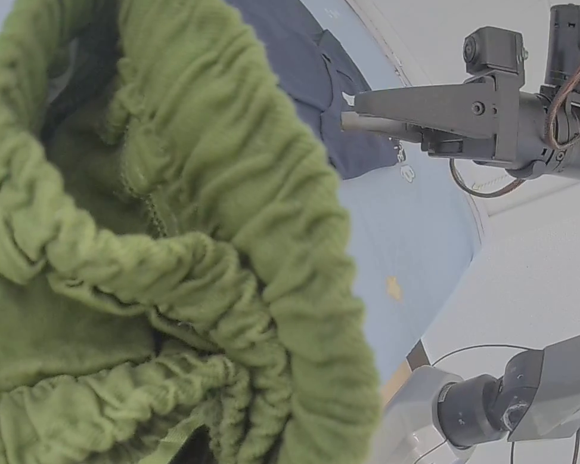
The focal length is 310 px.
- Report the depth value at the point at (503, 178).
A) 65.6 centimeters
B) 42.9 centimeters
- A
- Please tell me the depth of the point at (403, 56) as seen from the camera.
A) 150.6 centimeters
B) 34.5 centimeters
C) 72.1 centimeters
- C
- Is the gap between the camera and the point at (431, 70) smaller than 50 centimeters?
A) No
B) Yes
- A
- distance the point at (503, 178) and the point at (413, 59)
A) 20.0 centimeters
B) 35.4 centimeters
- B
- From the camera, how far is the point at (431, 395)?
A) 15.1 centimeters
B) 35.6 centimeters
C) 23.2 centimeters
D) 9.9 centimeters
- B
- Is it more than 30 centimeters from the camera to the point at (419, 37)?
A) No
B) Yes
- B
